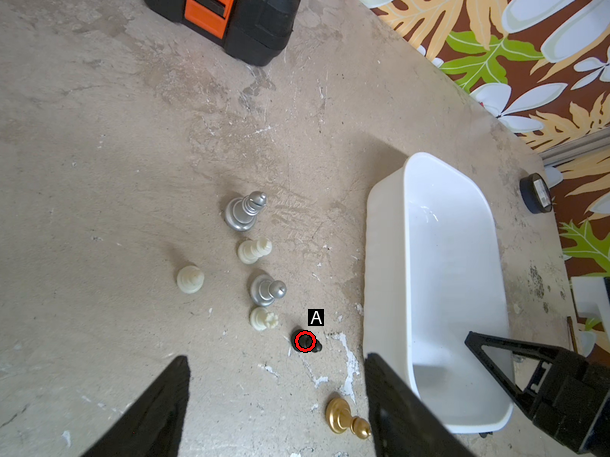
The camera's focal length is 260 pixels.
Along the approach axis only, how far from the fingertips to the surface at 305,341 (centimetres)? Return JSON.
{"estimate_cm": 8.9}
